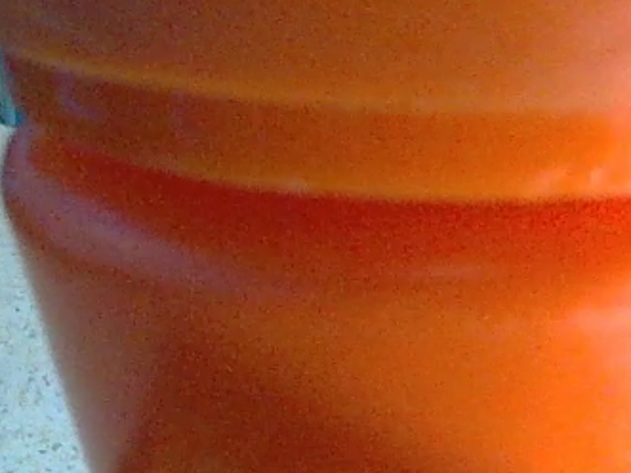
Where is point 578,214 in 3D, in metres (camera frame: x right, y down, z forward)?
(0.014, -0.001, 0.039)

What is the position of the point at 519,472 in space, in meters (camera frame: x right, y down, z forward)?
(0.012, 0.013, 0.040)

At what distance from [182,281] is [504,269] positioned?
0.017 m

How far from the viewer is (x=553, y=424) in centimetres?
3.9

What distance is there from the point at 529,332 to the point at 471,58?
1.4 centimetres

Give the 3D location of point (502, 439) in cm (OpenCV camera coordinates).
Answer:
(1.0, 1.1, 4.0)

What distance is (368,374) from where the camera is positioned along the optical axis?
0.131 feet

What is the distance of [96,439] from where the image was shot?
52 mm

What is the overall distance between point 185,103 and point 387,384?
0.018 meters

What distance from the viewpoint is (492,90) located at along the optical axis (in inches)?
1.43

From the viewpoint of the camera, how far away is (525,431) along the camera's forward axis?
40mm

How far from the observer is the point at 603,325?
0.037 metres

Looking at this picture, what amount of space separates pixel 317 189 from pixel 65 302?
1.8 cm

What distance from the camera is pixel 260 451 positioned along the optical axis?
0.043 meters

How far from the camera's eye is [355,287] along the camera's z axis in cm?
3.9

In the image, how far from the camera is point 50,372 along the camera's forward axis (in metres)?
0.479
